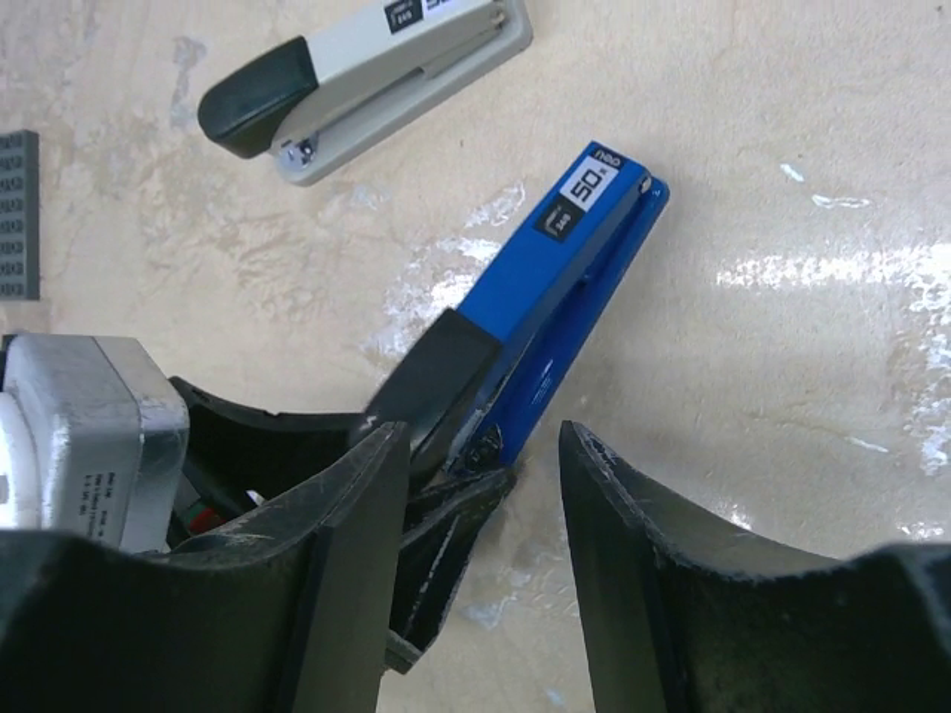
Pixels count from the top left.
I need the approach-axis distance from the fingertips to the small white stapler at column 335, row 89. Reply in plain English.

The forward offset of the small white stapler at column 335, row 89 from the gripper's fingertips along the tool axis is 17.2 centimetres.

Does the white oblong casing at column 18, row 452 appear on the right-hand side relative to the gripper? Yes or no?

no

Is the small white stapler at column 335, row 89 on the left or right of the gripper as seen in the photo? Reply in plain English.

In this image, the small white stapler at column 335, row 89 sits on the gripper's left.

